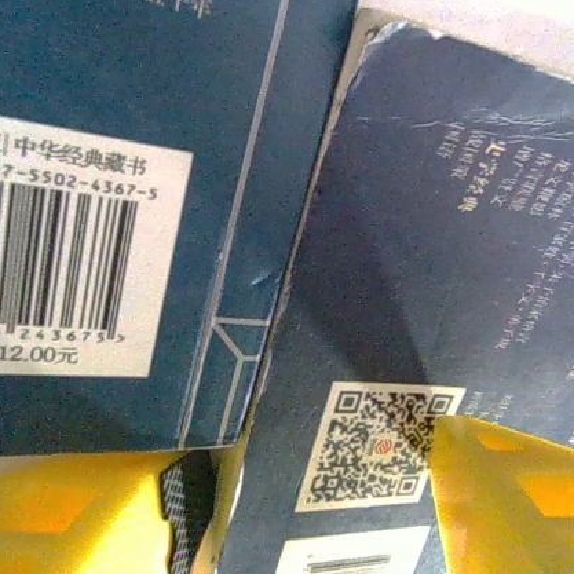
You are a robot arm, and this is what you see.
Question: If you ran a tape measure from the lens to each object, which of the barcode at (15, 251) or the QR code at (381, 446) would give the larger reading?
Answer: The QR code

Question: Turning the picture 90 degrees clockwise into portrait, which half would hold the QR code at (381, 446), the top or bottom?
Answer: Bottom

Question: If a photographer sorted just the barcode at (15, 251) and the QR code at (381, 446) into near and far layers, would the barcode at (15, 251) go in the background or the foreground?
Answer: The foreground

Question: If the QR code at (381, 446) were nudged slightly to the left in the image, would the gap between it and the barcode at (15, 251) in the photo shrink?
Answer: Yes

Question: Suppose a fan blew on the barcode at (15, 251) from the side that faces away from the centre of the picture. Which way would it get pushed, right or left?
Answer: Right

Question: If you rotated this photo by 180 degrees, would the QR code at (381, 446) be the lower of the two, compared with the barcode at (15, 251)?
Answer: No

